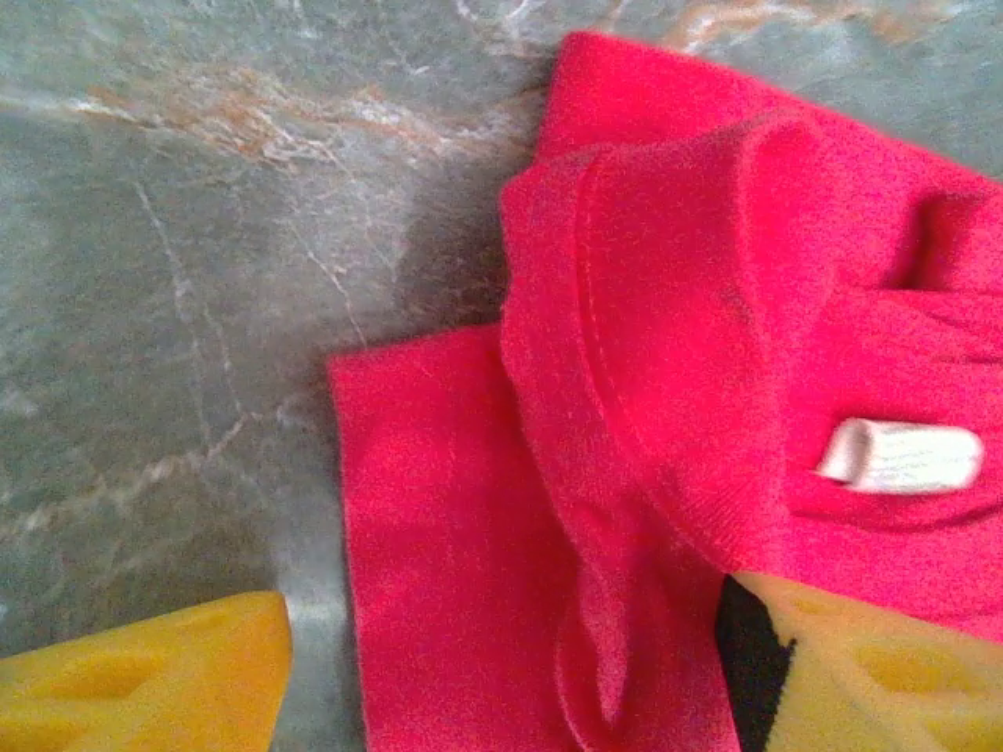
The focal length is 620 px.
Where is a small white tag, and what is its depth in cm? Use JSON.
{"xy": [883, 458], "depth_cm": 12.2}
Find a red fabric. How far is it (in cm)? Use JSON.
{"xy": [646, 220], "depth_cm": 7.6}
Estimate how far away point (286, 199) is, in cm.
8.6
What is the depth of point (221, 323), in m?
0.09
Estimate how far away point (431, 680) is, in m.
0.11
